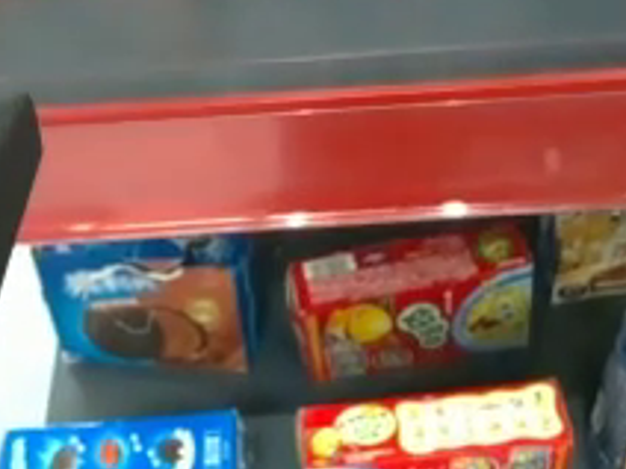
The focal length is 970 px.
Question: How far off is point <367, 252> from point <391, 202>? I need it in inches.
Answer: I'd say 13.1 in.

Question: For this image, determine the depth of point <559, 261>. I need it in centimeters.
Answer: Estimated at 62.2 cm.

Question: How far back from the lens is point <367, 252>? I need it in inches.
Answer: Approximately 23.8 in.

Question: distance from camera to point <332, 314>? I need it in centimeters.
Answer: Maybe 59.5 cm.

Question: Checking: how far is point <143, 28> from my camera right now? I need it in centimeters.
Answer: Maybe 26.9 cm.

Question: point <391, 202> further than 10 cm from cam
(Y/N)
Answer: Y

